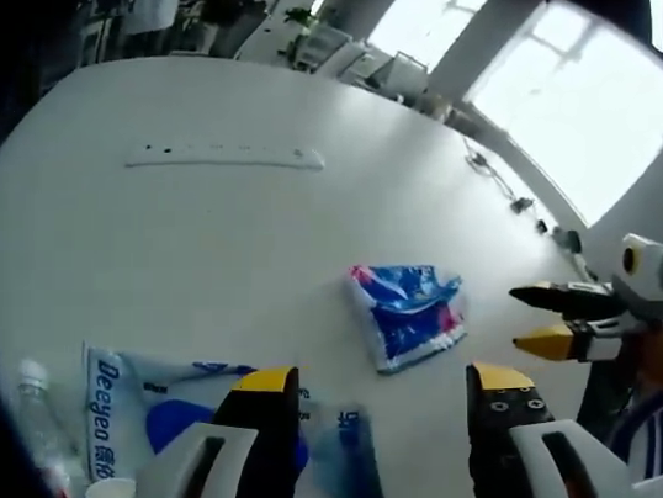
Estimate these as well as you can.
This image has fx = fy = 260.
Estimate the distance from the camera to the white tabletop @ (202, 237).
Options: 231 mm | 359 mm | 559 mm
231 mm
Given point (155, 292) and point (174, 211), return the one closer to the camera.
Options: point (155, 292) | point (174, 211)
point (155, 292)
I want to know how far point (197, 367) is from the camera.
Options: 291 mm | 149 mm
149 mm
So how much further back is point (332, 298) than point (207, 313), then?
Options: 55 mm | 78 mm | 110 mm | 39 mm
55 mm
